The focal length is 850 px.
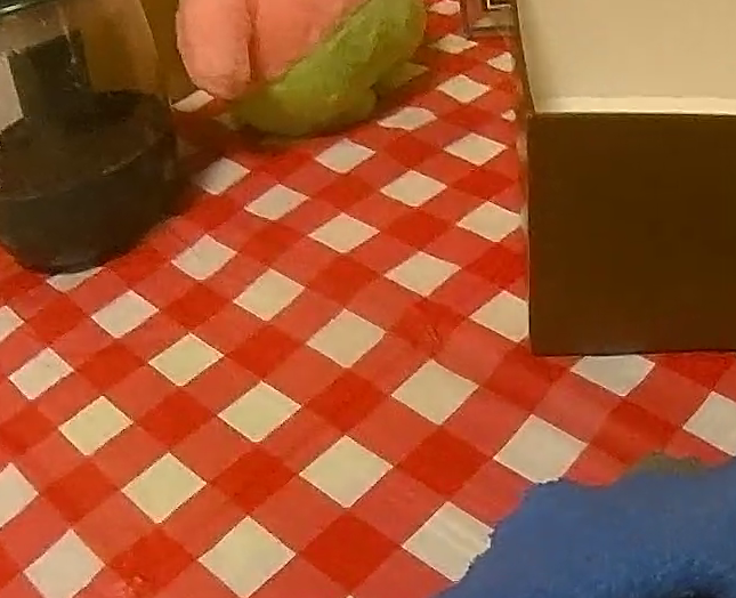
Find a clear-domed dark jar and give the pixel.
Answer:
[57, 118]

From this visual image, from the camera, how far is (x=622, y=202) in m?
0.308

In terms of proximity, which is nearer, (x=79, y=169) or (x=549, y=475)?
(x=549, y=475)

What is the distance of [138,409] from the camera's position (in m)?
0.376

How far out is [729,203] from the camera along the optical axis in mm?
301

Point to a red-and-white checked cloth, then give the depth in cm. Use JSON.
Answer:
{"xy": [99, 401], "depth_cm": 38.5}

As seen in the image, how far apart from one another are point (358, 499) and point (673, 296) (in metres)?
0.152

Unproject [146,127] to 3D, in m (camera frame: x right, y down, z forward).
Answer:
(-0.126, -0.098, 0.463)

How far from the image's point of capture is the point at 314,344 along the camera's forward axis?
0.395 meters

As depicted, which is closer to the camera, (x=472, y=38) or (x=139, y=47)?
(x=139, y=47)

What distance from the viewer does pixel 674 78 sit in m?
0.520

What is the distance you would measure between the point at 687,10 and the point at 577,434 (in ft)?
1.006

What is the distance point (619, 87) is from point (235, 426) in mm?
338

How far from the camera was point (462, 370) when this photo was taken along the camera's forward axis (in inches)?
14.49

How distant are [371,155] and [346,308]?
0.137m

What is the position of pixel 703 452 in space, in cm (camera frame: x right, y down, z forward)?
(13.2, 5.9, 31.4)

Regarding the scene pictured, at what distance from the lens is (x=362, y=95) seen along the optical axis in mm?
532

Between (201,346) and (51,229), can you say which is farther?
(51,229)

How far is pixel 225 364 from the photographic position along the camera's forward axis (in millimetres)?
393
